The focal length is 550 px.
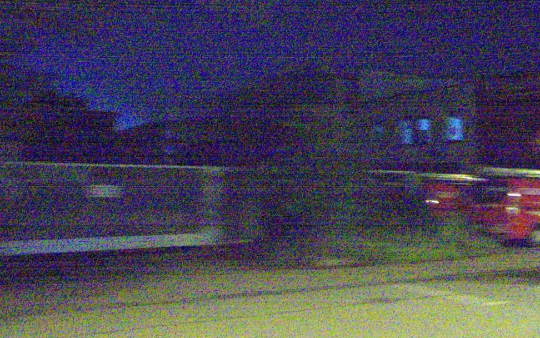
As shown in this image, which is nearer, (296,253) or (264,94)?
(296,253)

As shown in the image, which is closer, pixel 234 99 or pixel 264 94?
pixel 264 94

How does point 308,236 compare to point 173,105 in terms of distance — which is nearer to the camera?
point 308,236

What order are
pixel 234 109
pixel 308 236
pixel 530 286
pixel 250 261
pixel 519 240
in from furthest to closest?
pixel 234 109 > pixel 519 240 > pixel 308 236 > pixel 250 261 > pixel 530 286

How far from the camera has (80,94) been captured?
189 feet

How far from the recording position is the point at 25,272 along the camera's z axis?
28.8 feet

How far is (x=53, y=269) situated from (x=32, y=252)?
2803 mm

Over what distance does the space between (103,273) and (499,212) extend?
11581 millimetres

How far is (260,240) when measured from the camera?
1264 centimetres

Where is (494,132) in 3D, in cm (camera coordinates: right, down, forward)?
(1157, -182, 2859)

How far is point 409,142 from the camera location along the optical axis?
3379 cm

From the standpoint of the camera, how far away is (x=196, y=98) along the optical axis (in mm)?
58520

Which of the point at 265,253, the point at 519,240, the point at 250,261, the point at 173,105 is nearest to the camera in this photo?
the point at 250,261

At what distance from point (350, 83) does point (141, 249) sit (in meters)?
31.9

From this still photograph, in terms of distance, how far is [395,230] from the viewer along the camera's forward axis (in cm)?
1295

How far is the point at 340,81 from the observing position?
40.8 meters

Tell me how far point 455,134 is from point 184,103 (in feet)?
121

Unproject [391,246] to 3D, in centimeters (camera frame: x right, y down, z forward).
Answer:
(257, 157, 1158)

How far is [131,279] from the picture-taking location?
8.12 m

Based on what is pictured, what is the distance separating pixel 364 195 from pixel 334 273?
14.6ft

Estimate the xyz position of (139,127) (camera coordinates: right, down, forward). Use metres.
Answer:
(-9.77, -2.97, 40.96)

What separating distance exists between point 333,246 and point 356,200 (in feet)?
8.21

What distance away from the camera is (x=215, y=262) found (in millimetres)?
10171
